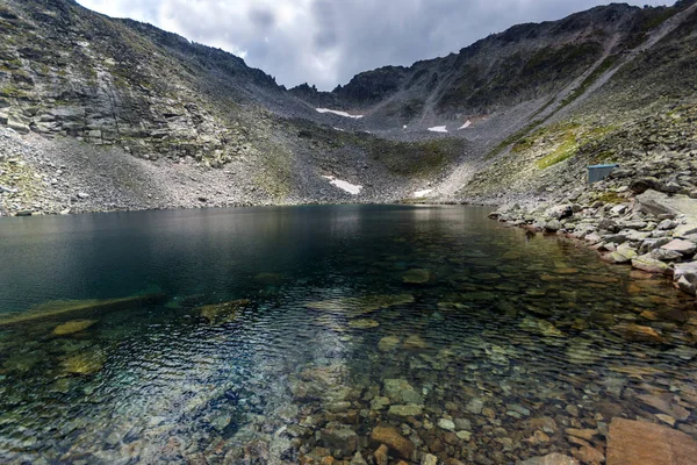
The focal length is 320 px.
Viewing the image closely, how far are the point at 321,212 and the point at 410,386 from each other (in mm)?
51489

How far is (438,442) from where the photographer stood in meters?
5.09

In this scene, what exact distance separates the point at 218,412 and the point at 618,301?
488 inches

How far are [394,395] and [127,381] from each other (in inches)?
234

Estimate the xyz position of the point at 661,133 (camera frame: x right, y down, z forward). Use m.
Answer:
(34.42, -10.92, 34.75)

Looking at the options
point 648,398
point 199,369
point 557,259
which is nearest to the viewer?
point 648,398

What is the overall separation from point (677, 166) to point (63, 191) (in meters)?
79.4

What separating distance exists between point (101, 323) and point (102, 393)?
4.53 m

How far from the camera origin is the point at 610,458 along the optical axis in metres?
4.51

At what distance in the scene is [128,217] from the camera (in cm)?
4391

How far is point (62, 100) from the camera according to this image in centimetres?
6869

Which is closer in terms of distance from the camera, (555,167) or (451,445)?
(451,445)

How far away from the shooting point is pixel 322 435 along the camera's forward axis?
537 centimetres

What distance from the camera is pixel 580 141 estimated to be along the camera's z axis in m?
60.5

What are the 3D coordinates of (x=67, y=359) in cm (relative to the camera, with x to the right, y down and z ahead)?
(-714, 324, 805)

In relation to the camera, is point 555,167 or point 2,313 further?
point 555,167

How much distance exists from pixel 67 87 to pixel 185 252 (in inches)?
3129

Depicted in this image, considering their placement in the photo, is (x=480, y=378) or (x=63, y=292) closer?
(x=480, y=378)

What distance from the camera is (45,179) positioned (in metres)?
53.9

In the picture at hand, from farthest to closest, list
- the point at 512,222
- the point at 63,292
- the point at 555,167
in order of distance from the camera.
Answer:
the point at 555,167
the point at 512,222
the point at 63,292

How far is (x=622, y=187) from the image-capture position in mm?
24969

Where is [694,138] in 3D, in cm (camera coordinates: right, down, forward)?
(3014, -816, 2756)

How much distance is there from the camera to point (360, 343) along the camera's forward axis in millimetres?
8586
